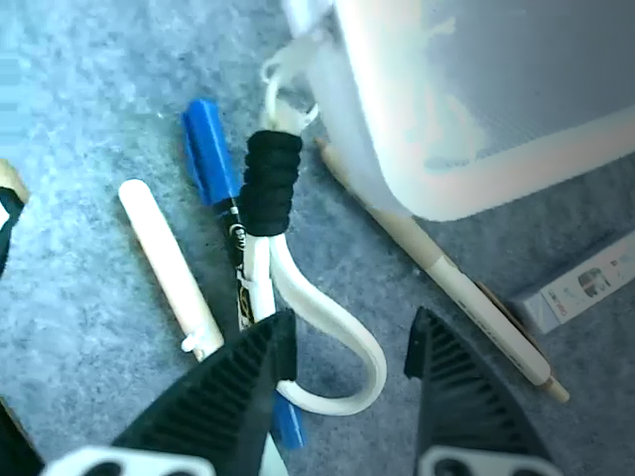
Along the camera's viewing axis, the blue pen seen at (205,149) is 171 millimeters out.
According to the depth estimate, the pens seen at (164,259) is 170 millimeters from the camera.
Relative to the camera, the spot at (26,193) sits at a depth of 175 millimeters.
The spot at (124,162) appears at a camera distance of 178 millimeters.
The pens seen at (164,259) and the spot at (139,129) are 54 millimeters apart.
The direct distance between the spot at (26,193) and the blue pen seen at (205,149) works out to 73 millimeters.
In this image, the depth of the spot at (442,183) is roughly 123 millimeters.
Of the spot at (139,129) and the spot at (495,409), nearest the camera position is the spot at (495,409).
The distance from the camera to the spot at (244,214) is 146 millimeters.
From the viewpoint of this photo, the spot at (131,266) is 176 millimeters away.
